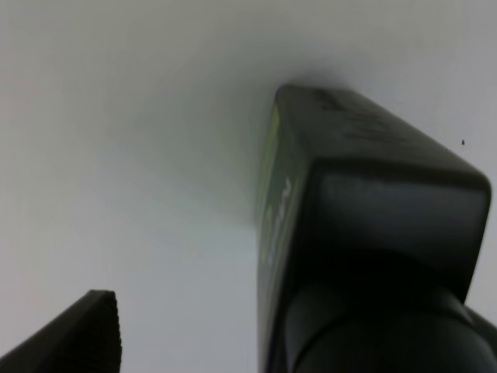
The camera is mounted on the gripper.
Please say if the bottle @ (373, 217) is on the left or right of the tool.
[A] left
[B] right
[B]
Is moving up or moving down in the wrist cam view what aims the gripper at the bottle @ (373, 217)?
[A] down
[B] up
[B]
